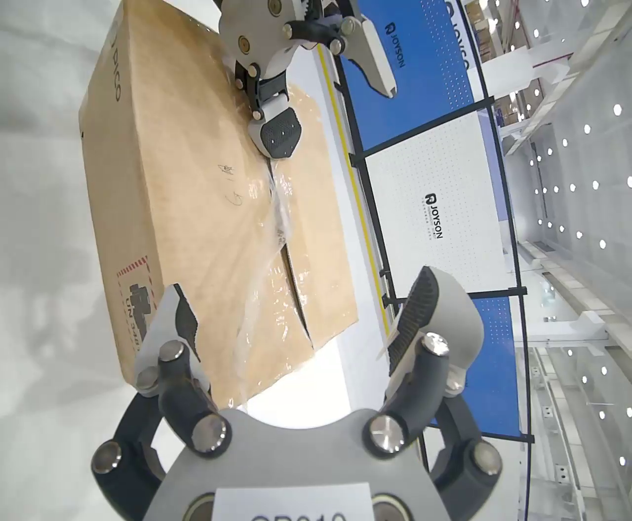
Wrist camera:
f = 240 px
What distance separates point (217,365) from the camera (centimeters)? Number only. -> 16.5
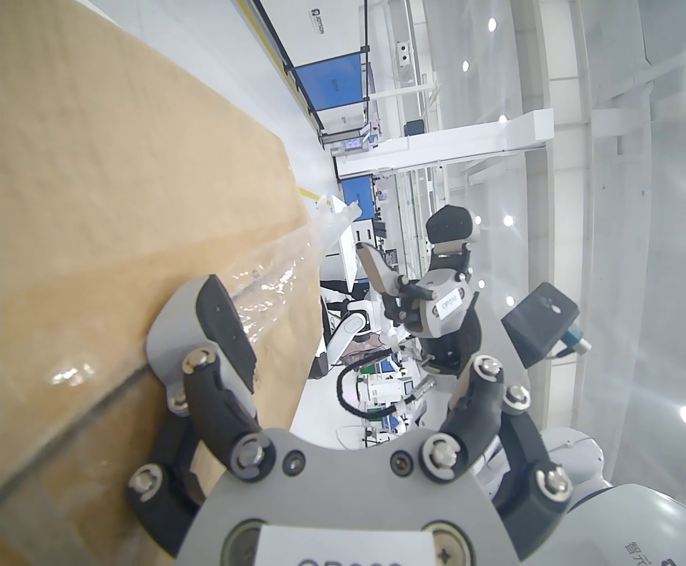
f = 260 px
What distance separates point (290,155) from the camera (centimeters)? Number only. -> 313.5
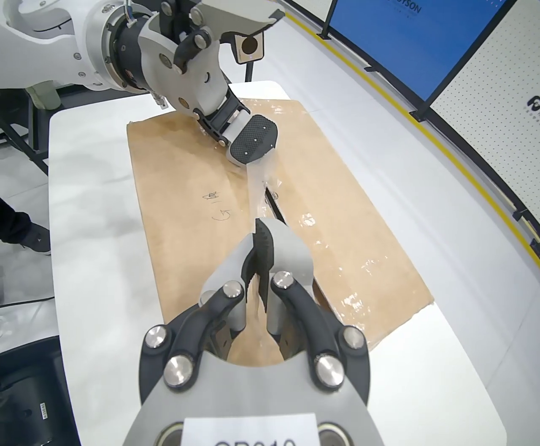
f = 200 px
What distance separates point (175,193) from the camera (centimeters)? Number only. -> 20.2
